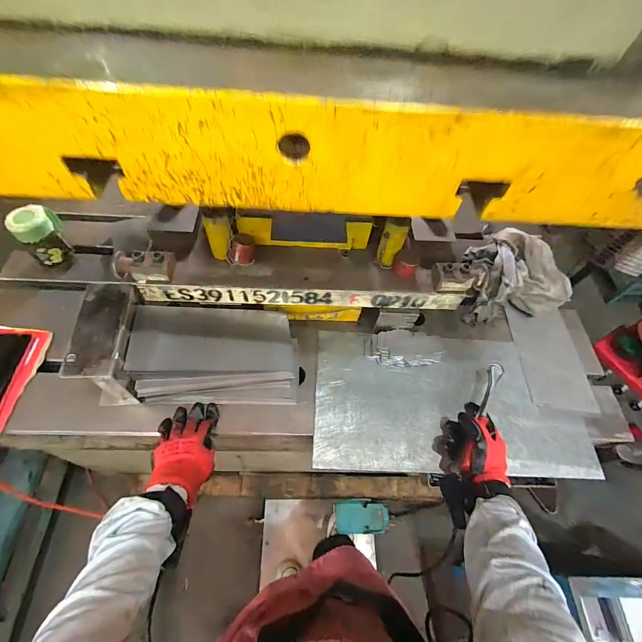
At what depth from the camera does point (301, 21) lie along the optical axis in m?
0.240

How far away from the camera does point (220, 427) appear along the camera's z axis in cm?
59.9

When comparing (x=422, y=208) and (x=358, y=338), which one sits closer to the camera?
(x=422, y=208)

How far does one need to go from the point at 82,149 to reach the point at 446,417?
62.2 centimetres

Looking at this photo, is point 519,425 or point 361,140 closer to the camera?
point 361,140

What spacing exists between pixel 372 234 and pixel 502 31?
406 mm

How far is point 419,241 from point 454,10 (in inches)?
17.88

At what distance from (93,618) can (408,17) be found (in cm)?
55.8

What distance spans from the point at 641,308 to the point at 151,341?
9.129 feet

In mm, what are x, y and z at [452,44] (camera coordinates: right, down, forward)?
(96, -203, 251)

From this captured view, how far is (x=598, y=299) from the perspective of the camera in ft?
7.477

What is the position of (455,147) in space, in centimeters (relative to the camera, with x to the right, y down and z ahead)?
(9.5, -12.4, 24.5)

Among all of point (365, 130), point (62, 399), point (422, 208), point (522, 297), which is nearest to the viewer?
point (365, 130)

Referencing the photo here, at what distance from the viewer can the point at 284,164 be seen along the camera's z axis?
25.6cm

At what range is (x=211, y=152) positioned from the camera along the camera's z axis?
0.247 metres

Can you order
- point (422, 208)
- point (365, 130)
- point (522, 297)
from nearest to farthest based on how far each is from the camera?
point (365, 130) → point (422, 208) → point (522, 297)

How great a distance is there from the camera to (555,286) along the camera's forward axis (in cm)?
76.8

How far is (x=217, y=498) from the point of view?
1.266 m

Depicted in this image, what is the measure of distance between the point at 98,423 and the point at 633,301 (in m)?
2.820

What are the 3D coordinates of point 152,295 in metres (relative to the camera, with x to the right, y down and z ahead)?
(-0.296, -0.045, 0.605)

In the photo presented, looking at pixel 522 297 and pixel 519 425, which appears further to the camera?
pixel 522 297

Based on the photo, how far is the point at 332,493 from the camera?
1238mm

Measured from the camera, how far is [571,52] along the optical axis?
0.837 ft
